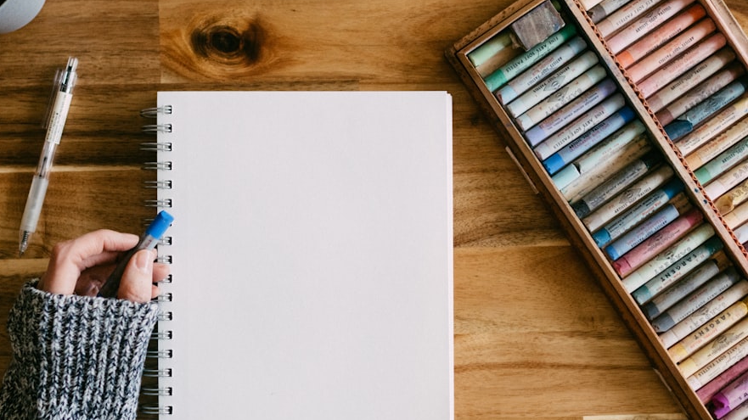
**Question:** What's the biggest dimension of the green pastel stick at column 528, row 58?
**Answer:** around 7.7 centimeters

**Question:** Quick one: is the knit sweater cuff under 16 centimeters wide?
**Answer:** yep

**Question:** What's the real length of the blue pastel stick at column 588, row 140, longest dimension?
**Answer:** around 7.6 centimeters

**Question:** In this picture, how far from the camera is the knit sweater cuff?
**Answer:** around 66.8 centimeters

